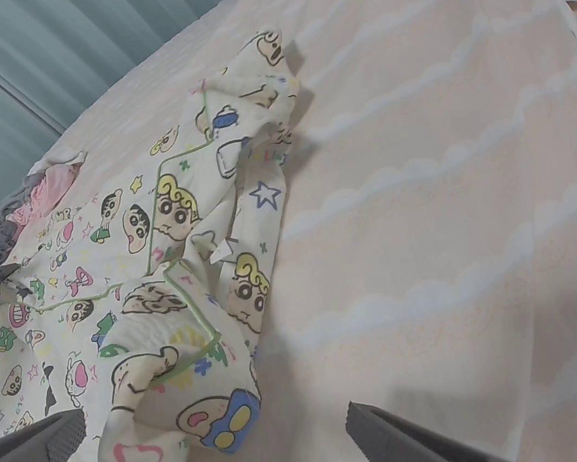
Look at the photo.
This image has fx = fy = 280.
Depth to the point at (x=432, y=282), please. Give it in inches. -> 5.5
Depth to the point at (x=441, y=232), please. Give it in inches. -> 5.9
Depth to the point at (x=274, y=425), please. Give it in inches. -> 4.9
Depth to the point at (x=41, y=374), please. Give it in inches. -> 8.4
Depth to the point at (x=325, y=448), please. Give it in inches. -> 4.4
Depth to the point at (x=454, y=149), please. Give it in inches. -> 6.7
